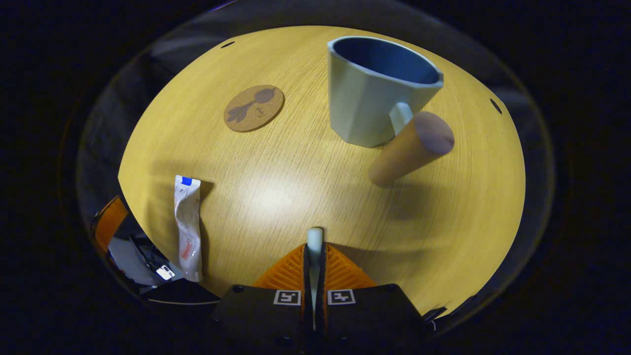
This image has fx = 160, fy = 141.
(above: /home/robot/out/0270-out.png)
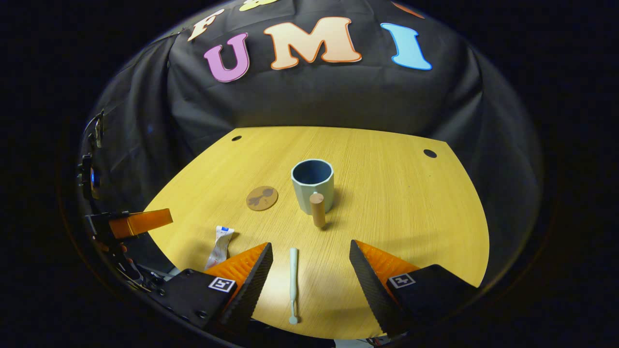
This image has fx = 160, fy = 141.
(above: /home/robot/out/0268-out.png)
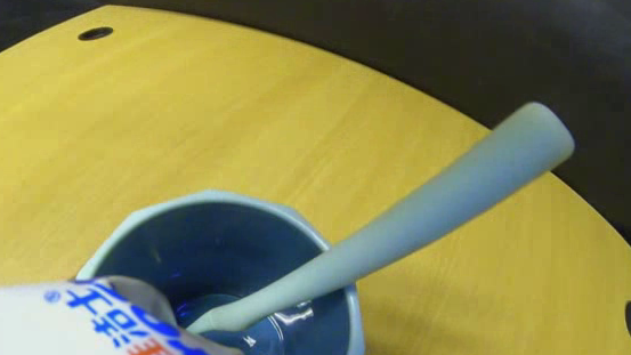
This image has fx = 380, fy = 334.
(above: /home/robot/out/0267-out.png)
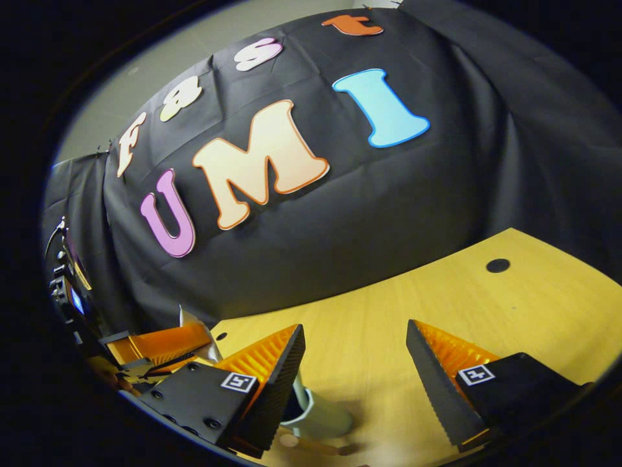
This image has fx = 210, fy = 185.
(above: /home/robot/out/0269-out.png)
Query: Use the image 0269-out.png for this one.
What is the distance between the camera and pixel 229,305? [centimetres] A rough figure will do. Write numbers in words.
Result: Seventy-one centimetres
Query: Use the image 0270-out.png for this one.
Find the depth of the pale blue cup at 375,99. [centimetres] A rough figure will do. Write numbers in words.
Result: Seven centimetres
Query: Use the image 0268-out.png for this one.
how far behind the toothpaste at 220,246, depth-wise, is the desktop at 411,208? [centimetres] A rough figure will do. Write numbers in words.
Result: Four centimetres
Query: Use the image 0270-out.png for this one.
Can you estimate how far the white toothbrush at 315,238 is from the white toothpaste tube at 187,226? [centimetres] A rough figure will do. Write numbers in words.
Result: Fourteen centimetres
